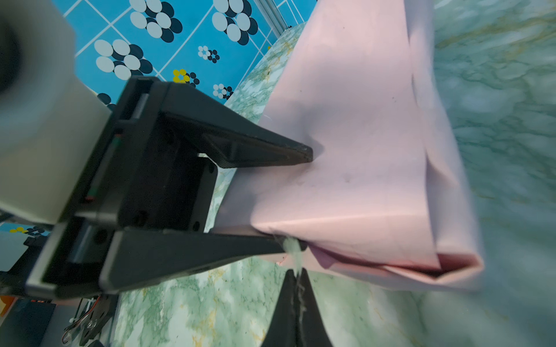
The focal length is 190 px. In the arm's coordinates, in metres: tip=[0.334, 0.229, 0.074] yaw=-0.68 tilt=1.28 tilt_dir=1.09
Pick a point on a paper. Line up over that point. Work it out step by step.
Paper: pixel (377, 204)
Where the gripper would land: (342, 302)
Error right in the picture ≈ 0.051 m
Error up in the picture ≈ 0.009 m
Picture right, in the arm's axes = (cos(yaw), sin(yaw)) = (cos(-0.68), sin(-0.68)) = (0.778, -0.629)
Picture up, in the arm's axes = (-sin(yaw), cos(yaw)) = (0.629, 0.778)
Move = error right · picture right + error up · picture up = 0.051 · (0.778, -0.629) + 0.009 · (0.629, 0.778) = (0.045, -0.025) m
Goal = tip + move = (0.334, 0.229) + (0.045, -0.025) = (0.379, 0.204) m
Distance to move = √(0.045² + (-0.025)²) = 0.051 m
Lined up before the move (within 0.02 m)? 0.051 ≥ 0.02, so no
